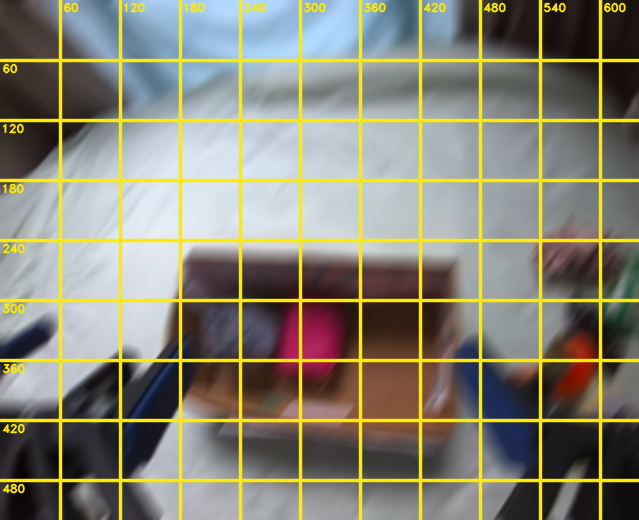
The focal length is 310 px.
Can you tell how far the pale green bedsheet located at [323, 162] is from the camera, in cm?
49.0 cm
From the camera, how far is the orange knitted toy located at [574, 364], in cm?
23.3 cm
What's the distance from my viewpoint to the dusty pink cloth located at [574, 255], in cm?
29.2 cm
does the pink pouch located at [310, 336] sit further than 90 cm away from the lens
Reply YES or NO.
NO
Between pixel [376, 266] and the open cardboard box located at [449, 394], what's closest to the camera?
the open cardboard box located at [449, 394]
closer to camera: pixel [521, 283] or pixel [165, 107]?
pixel [521, 283]
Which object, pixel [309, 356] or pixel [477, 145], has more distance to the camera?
pixel [477, 145]
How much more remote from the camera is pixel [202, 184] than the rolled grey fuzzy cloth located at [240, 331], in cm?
21.1 cm
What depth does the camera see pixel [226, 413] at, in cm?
28.4 cm
